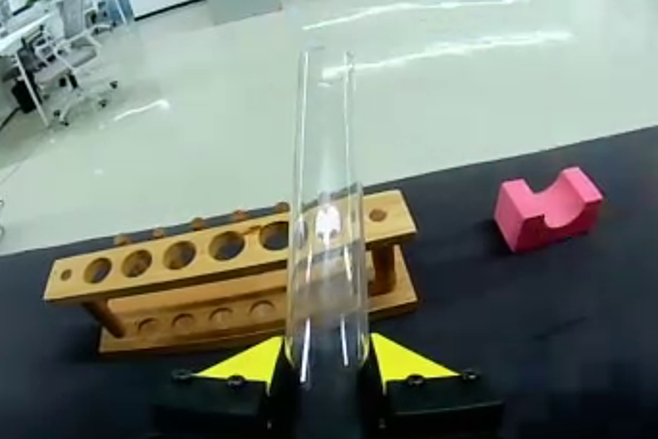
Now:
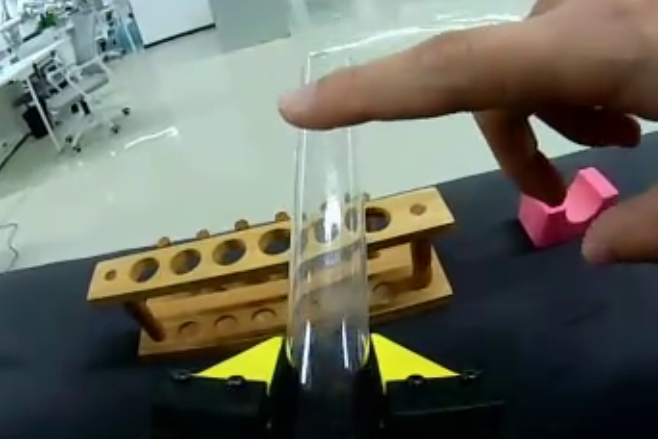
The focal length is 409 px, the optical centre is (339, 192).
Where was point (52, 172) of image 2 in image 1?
[41, 146]
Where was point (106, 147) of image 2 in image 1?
[95, 120]
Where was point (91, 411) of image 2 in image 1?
[56, 406]
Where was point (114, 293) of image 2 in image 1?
[69, 294]
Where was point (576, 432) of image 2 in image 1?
out of view
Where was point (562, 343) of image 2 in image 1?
[531, 358]
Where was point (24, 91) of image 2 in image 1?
[12, 65]
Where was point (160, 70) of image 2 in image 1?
[150, 43]
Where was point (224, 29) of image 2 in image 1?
[214, 3]
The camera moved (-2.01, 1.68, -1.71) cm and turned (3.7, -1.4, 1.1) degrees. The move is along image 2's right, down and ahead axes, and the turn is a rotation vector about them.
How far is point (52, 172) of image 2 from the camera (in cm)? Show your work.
Match in image 1: (41, 146)
Lens distortion: too large to triangulate
Estimated depth ≈ 237.9 cm
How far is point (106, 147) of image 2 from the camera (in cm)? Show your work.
Match in image 1: (95, 120)
Lens distortion: too large to triangulate
Estimated depth ≈ 249.2 cm
